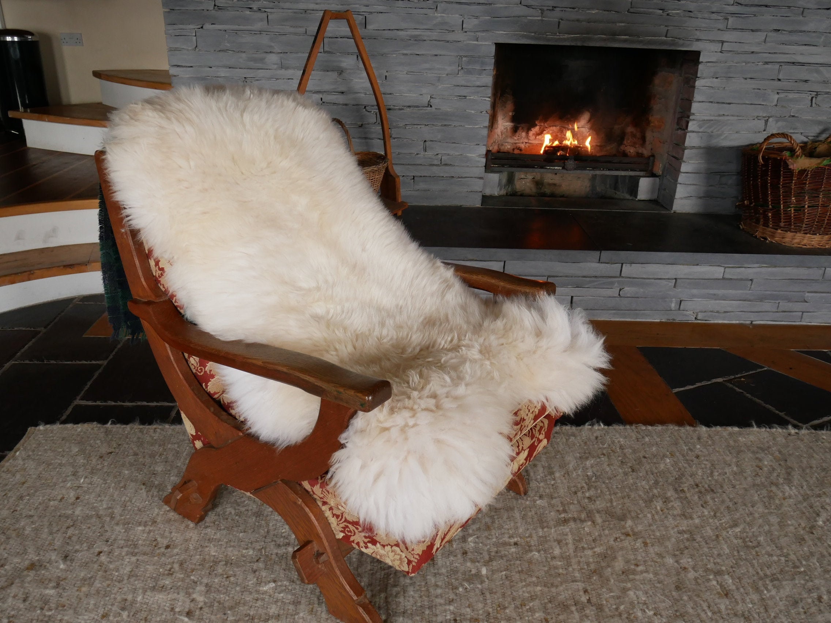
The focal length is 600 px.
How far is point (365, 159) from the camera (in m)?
2.102
